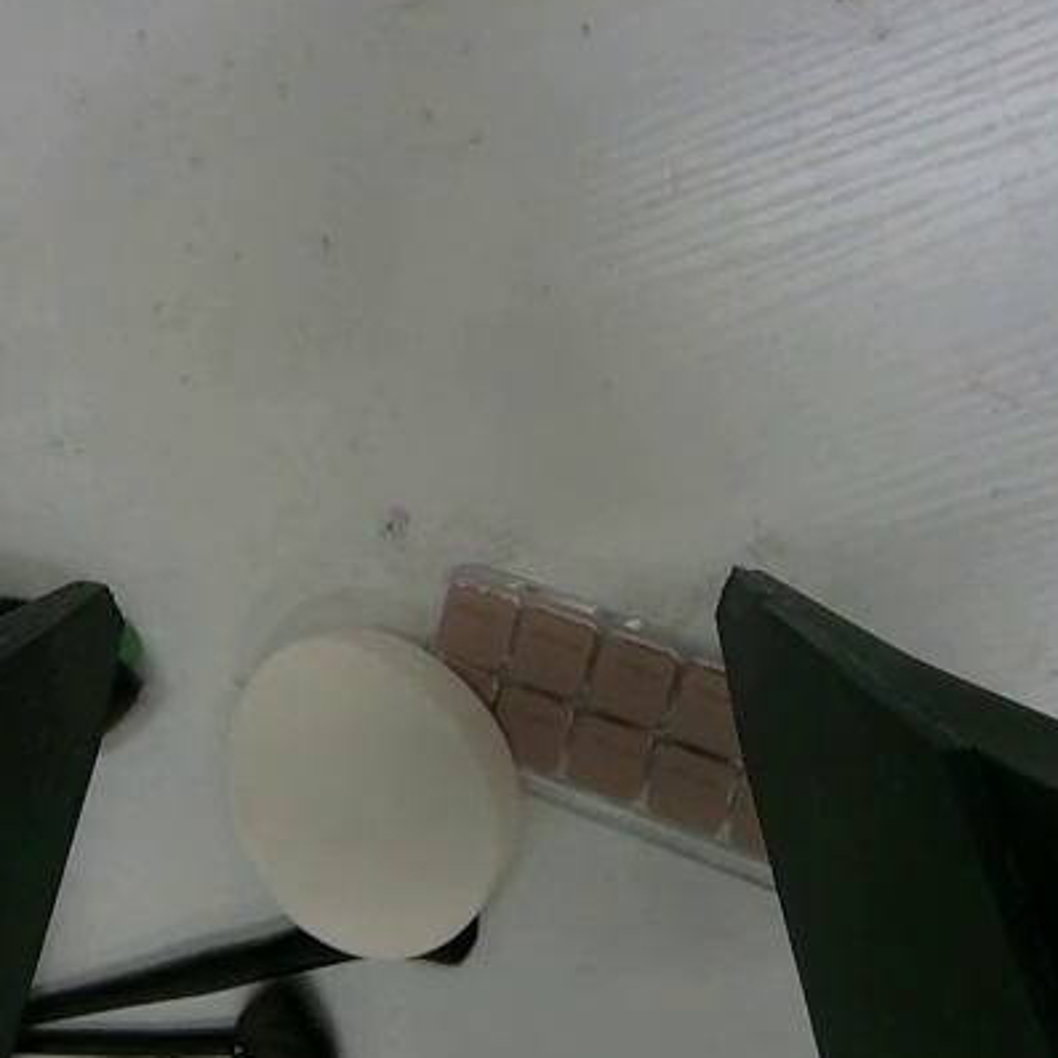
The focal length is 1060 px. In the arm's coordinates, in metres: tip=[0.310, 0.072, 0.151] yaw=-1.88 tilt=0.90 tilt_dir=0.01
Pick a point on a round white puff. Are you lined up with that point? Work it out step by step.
Round white puff: at (377, 795)
Going straight down, the gripper lands at: (617, 521)
Offset right in the picture ≈ -0.060 m
Offset up in the picture ≈ -0.072 m
Picture right, in the arm's axes = (cos(yaw), sin(yaw)) = (cos(-1.88), sin(-1.88)) = (-0.304, -0.953)
Picture up, in the arm's axes = (-sin(yaw), cos(yaw)) = (0.953, -0.304)
Move = offset right × picture right + offset up × picture up = -0.060 × (-0.304, -0.953) + (-0.072) × (0.953, -0.304) = (-0.050, 0.079) m
Target = tip + move = (0.310, 0.072) + (-0.050, 0.079) = (0.260, 0.151) m
Distance to move = √((-0.050)² + 0.079²) = 0.093 m
Lined up (within 0.02 m)? 0.093 ≥ 0.02, so no
